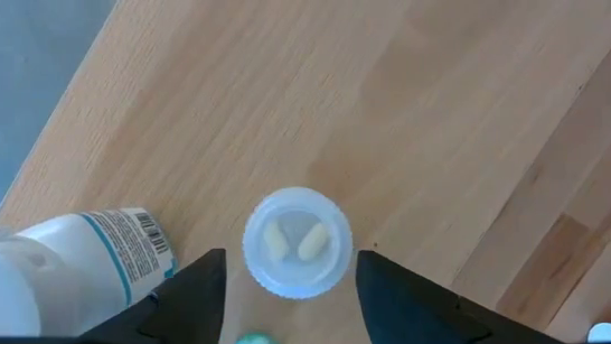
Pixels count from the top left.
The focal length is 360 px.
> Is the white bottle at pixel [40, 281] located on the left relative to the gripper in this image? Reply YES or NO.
YES
